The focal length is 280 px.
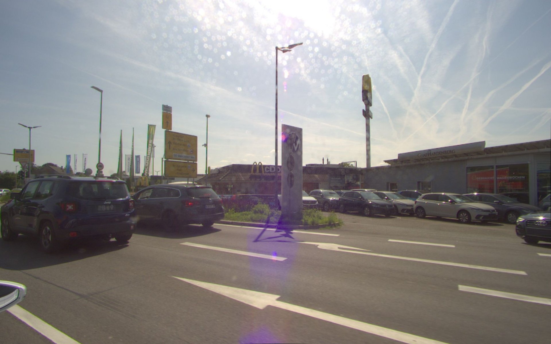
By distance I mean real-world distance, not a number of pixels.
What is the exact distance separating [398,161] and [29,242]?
2673cm

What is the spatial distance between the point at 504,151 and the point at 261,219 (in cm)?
1836

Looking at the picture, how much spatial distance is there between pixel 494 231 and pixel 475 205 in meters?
2.91

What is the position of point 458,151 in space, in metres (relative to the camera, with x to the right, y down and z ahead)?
(12.62, -1.74, 19.45)

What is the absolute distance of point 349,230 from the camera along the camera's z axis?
10.1 m

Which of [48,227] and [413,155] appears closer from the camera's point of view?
[48,227]

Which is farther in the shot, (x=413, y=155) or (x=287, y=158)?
(x=413, y=155)

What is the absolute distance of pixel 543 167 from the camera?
1739cm

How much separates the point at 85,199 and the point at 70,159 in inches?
2477

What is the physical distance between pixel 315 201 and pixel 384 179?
8.83 meters

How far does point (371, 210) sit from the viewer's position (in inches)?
651

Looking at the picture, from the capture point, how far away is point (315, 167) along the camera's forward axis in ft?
114

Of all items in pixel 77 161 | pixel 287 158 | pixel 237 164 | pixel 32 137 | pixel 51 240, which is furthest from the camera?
pixel 77 161

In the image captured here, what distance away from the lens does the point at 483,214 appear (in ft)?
44.0

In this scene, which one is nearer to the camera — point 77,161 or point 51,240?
point 51,240

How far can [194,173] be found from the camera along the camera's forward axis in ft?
54.7

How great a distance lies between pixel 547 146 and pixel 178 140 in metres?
21.9

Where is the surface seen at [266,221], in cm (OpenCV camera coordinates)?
(-35, 157, 1044)

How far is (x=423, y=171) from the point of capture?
70.2ft

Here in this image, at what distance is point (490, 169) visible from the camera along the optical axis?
64.4 feet

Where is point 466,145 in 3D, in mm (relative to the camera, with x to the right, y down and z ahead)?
(12857, -2083, 19040)

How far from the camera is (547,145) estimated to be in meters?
16.8

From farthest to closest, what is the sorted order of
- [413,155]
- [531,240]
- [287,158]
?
[413,155] → [287,158] → [531,240]
